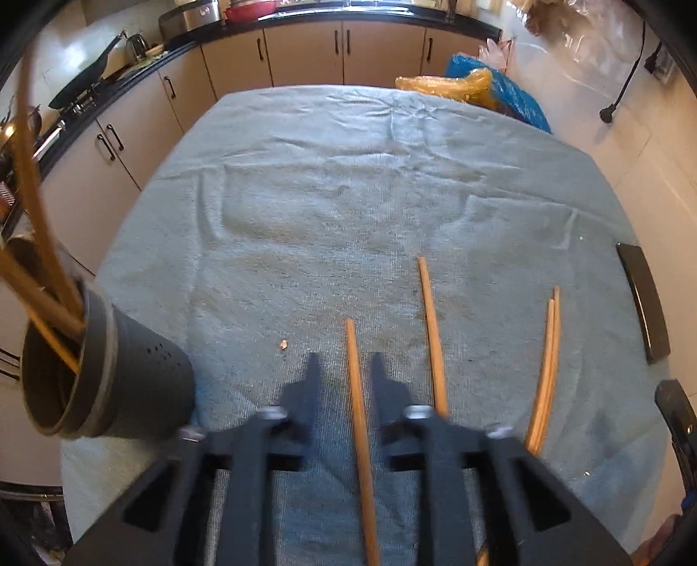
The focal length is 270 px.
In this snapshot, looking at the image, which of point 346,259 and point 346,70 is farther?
point 346,70

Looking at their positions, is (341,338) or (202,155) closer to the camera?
(341,338)

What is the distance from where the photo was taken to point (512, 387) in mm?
153

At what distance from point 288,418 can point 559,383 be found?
20.1 cm

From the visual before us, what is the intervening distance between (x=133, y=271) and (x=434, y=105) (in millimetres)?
430

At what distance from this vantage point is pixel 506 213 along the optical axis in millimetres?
219

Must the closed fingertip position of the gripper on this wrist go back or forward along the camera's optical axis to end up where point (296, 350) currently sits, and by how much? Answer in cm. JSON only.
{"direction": "forward", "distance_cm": 3.6}

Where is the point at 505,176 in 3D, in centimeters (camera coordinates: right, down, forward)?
(18.0, -13.0, 24.3)

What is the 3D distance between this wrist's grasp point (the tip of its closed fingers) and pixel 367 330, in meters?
0.045

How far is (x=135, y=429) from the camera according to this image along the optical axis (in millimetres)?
99

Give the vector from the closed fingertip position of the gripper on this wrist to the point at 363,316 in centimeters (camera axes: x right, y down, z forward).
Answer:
(1.1, -1.9, 4.6)

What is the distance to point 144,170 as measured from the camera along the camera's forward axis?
0.771m

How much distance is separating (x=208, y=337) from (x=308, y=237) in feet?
0.347

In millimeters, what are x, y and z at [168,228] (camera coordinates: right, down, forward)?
(-170, -61, 210)

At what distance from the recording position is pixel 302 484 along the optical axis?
0.130 m

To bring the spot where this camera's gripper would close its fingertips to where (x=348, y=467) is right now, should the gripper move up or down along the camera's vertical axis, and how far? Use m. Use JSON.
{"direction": "down", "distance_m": 0.070}

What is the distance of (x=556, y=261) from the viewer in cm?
19.7

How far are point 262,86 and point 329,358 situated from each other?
1494mm

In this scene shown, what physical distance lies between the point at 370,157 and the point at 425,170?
57mm

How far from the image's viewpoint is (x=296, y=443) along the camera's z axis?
2.84 inches

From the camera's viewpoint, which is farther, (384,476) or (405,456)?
(384,476)

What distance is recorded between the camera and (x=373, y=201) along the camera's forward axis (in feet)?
0.719

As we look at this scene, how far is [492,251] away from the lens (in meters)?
0.199

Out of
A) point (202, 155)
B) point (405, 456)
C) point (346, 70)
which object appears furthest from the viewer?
point (346, 70)

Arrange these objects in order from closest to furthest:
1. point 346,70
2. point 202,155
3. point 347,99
1. point 202,155
2. point 347,99
3. point 346,70

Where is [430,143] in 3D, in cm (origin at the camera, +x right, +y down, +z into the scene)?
(9.6, -17.0, 26.1)

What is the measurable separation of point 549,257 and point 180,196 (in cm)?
37.4
